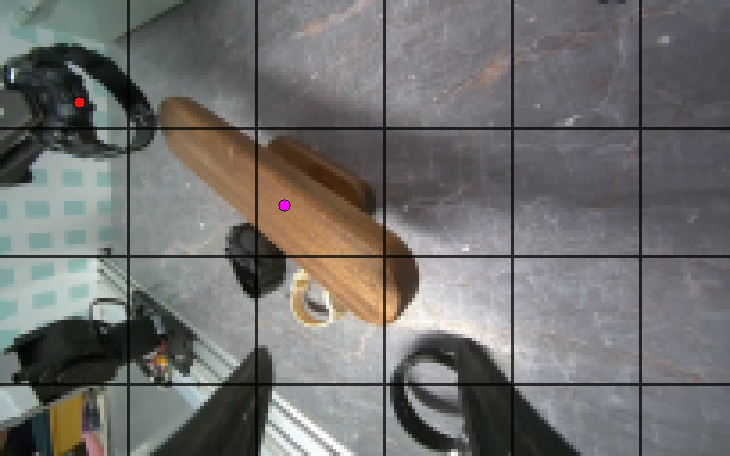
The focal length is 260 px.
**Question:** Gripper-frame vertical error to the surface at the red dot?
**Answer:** 7.8 cm up in the tool frame.

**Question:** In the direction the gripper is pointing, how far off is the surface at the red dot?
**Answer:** That'd be 12.8 cm.

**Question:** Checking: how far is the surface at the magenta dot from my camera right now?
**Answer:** Roughly 15.8 cm from the viewpoint.

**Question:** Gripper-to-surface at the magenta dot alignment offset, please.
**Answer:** 4.7 cm left and 2.6 cm up in the gripper's own frame.

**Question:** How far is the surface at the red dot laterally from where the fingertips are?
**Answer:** For the surface at the red dot: 19.5 cm left.

